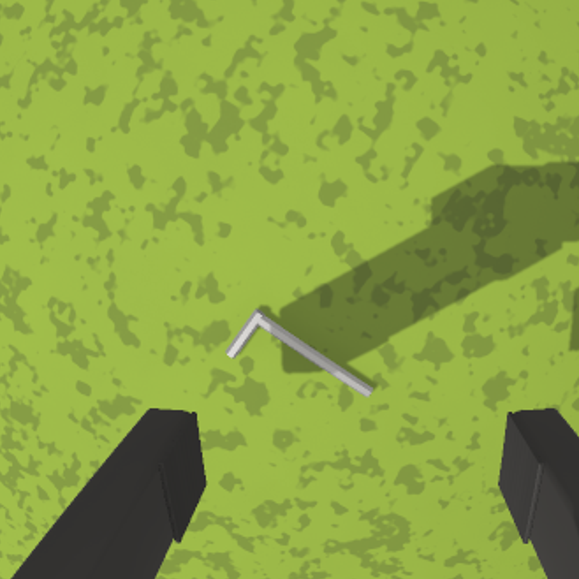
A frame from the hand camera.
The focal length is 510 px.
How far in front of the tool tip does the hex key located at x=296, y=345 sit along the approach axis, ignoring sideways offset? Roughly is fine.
4 centimeters
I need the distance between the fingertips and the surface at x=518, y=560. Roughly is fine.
13 centimeters
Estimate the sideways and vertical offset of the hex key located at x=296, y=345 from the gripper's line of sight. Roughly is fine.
Left: 2 centimeters, then up: 2 centimeters
